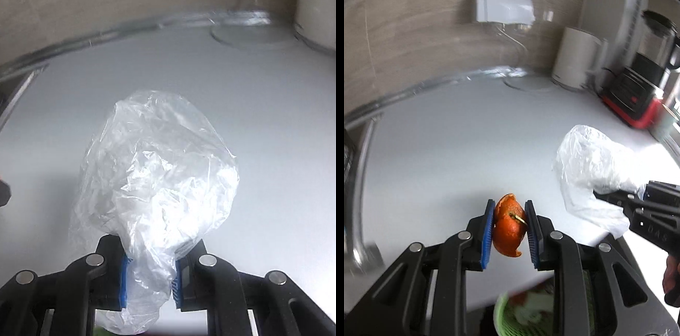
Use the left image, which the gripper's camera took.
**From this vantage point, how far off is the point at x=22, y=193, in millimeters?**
262 millimeters or so.

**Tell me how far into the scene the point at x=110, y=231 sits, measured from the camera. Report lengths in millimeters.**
The point at x=110, y=231 sits about 87 millimeters away.

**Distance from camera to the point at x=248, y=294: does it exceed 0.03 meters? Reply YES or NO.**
YES

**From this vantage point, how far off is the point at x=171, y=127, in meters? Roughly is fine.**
Somewhere near 0.11 meters.

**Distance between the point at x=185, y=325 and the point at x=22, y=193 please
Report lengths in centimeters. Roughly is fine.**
About 26 centimeters.

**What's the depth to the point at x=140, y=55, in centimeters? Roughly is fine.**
Its depth is about 42 centimeters.

